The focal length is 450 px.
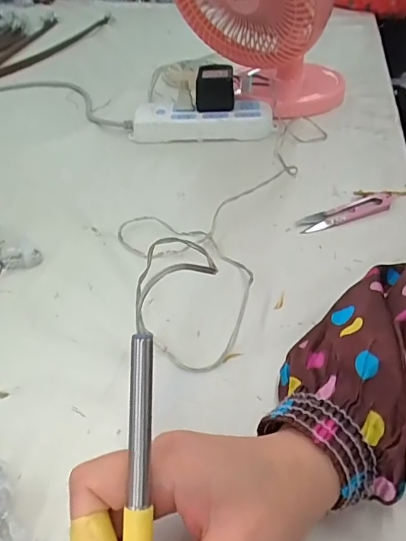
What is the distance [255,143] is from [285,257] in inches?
9.72

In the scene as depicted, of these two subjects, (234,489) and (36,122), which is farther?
(36,122)

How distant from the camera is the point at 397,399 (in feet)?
0.754

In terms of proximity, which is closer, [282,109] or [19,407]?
[19,407]

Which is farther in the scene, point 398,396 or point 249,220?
point 249,220

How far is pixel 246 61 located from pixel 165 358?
0.504 metres

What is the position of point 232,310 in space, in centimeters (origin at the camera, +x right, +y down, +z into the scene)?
(2.4, 3.2, 36.5)

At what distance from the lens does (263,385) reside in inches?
12.20

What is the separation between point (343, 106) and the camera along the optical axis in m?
0.636

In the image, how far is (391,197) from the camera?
18.02 inches

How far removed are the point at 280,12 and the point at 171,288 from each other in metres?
0.409

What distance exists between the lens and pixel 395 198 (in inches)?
18.23

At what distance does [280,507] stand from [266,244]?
10.84 inches

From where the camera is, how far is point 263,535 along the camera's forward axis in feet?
0.579

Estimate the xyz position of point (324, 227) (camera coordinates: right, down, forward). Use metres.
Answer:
(0.118, -0.042, 0.443)

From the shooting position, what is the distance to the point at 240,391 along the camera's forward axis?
0.308 m

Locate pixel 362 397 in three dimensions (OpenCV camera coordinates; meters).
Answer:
(0.081, 0.064, 0.230)

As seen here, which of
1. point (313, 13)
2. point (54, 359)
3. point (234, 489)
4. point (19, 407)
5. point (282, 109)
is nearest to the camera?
point (234, 489)

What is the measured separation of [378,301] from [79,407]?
204mm

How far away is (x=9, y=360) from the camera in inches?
13.17

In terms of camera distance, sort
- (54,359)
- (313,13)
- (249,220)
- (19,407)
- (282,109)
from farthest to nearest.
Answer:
(282,109) → (313,13) → (249,220) → (54,359) → (19,407)

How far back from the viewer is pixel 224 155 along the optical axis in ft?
1.982

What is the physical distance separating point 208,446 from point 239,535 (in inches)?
1.41
